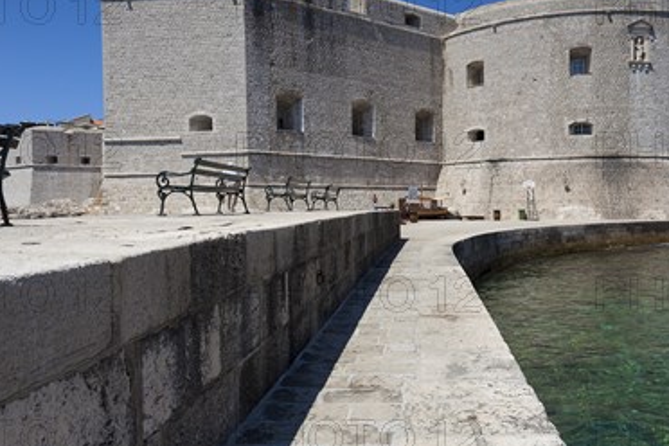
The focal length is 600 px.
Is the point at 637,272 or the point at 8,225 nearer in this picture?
the point at 8,225

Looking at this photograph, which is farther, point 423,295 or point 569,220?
point 569,220

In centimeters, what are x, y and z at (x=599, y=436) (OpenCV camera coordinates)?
(176, 142, 385)

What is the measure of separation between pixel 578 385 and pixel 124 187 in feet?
52.6

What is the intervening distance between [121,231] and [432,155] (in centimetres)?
1993

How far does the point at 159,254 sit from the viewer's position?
1.83 metres

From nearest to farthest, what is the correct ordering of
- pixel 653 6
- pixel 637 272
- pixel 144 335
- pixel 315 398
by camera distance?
pixel 144 335 → pixel 315 398 → pixel 637 272 → pixel 653 6

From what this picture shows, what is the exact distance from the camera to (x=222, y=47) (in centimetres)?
1792

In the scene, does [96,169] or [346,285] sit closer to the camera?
[346,285]

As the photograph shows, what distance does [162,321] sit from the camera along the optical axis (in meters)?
1.85

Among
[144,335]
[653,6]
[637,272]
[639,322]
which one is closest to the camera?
[144,335]

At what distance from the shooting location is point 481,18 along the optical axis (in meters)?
21.7

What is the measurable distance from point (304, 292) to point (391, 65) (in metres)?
18.6

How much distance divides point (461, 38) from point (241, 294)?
70.2ft

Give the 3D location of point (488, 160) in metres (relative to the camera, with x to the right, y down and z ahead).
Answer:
(5.63, -2.27, 21.31)

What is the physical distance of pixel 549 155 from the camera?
792 inches

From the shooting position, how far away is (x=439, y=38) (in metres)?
22.5

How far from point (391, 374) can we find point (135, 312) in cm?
173

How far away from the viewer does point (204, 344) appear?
2185 millimetres

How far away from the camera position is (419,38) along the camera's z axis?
2191 cm

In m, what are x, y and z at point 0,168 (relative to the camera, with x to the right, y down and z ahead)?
(-2.17, -0.37, 4.25)

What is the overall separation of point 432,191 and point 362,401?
20143mm

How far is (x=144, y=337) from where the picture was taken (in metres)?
1.77
